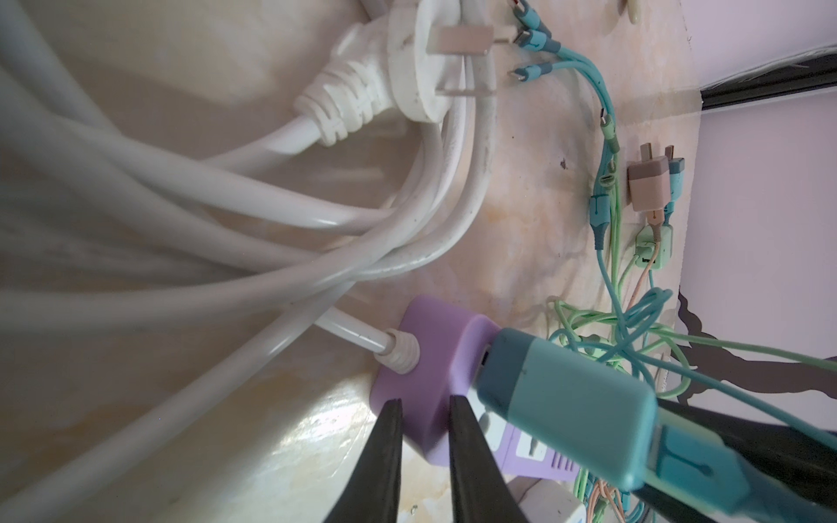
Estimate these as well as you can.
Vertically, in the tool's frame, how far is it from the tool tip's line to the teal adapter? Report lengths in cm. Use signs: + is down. -1.2
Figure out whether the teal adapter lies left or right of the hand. right
